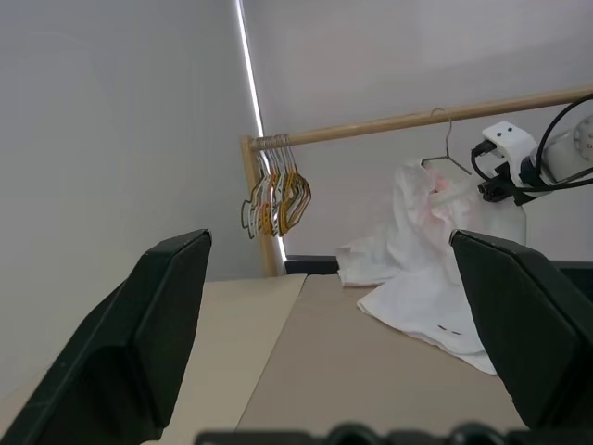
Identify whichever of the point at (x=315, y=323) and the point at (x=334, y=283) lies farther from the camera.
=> The point at (x=334, y=283).
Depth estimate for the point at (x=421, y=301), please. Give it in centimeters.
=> ~60.9 centimeters.
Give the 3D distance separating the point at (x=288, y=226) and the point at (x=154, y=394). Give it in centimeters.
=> ~67.2 centimeters.
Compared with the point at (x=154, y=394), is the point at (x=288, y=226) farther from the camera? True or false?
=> True.
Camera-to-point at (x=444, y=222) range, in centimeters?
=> ~63.9 centimeters.
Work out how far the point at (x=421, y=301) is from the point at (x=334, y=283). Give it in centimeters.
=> ~19.8 centimeters.
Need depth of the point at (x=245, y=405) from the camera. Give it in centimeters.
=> ~45.3 centimeters.
